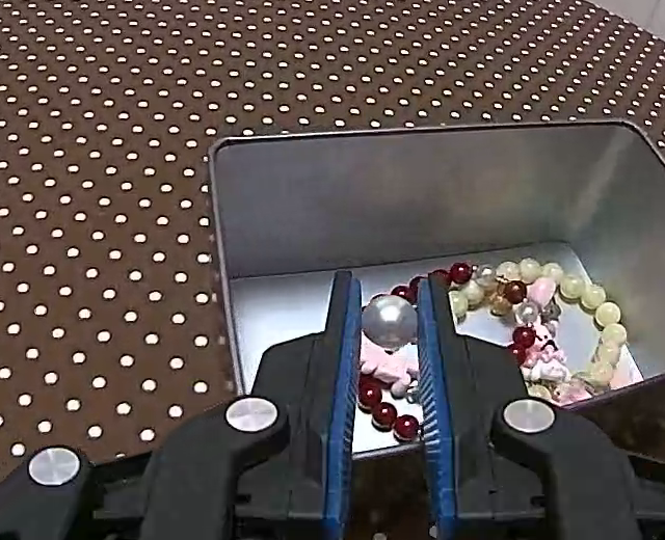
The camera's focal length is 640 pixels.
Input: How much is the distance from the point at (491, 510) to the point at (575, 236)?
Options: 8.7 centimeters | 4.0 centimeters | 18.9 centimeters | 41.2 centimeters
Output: 18.9 centimeters
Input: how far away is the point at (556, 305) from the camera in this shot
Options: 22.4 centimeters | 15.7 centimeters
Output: 22.4 centimeters
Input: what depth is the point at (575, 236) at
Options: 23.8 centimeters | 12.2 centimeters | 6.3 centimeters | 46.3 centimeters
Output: 23.8 centimeters
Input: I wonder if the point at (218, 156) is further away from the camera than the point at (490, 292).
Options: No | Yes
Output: No
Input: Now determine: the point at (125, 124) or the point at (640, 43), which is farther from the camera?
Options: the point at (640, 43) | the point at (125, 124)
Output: the point at (640, 43)
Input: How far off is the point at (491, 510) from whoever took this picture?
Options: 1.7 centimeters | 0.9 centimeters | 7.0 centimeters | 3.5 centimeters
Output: 7.0 centimeters
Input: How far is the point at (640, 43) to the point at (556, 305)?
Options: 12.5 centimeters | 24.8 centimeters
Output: 24.8 centimeters
